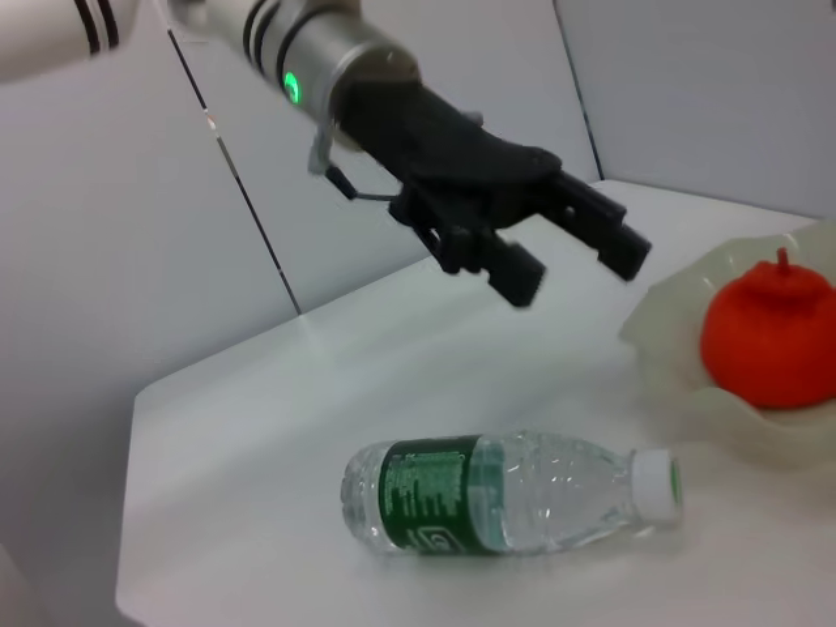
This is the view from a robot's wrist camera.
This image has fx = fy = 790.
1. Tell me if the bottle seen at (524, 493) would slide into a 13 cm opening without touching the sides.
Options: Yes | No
Yes
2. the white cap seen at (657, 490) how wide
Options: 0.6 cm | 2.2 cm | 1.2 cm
2.2 cm
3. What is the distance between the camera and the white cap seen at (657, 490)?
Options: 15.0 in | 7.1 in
15.0 in
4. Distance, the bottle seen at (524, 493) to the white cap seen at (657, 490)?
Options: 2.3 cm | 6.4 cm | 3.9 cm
6.4 cm
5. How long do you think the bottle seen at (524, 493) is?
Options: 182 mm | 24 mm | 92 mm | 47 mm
182 mm
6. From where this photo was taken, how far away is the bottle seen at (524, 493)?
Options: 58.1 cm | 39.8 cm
39.8 cm
